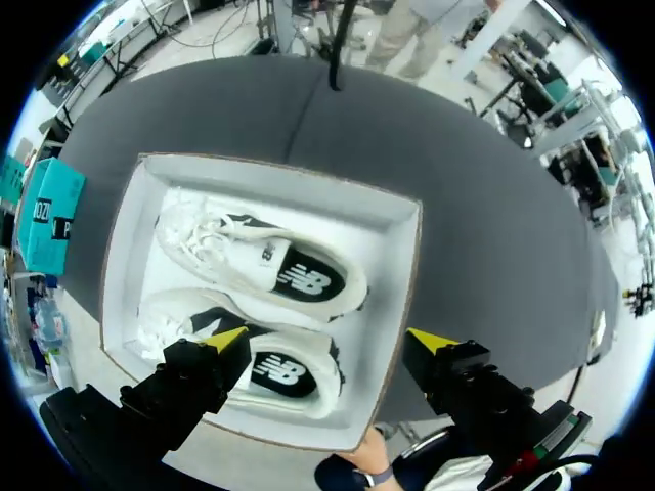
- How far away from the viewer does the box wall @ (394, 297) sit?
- 22.3 cm.
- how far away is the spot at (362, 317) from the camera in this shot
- 28.3 cm.
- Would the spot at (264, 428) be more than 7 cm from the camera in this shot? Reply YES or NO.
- YES.
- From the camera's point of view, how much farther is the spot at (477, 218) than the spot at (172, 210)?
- 11.0 cm.
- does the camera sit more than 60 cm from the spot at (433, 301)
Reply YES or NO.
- NO.
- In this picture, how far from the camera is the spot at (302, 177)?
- 21.5 cm.
